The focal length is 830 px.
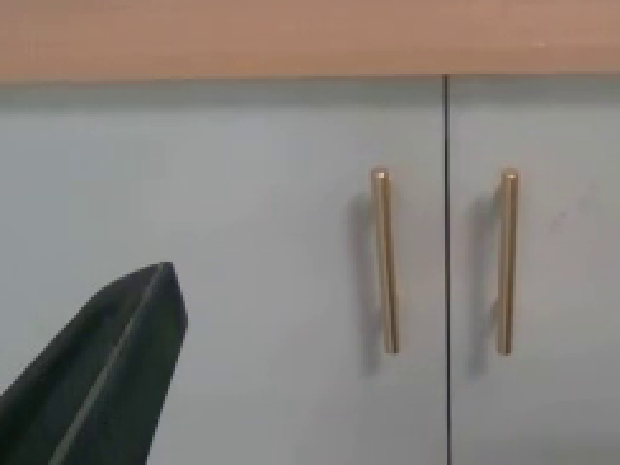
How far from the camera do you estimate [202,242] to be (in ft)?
1.931

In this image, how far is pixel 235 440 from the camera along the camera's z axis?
2.288 feet

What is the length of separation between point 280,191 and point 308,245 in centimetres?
4.4

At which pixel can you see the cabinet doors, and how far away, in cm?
[435, 364], 62.2 cm

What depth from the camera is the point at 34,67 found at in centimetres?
52.6

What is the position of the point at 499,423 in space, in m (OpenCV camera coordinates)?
(0.154, 0.155, 0.649)

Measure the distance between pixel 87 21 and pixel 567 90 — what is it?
0.308m

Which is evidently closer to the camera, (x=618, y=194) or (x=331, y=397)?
(x=618, y=194)

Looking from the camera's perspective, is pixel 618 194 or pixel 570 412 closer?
pixel 618 194

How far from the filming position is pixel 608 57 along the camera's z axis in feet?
1.515

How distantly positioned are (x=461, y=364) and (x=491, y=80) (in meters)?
0.231

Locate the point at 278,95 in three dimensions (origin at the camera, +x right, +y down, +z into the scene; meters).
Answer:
(-0.017, -0.081, 0.516)

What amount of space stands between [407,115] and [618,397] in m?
0.291

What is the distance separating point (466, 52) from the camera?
47.7 centimetres

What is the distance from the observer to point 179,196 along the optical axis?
569 mm

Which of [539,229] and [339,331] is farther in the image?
[339,331]

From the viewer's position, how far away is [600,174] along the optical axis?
512mm

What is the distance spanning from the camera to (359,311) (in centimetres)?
60.3
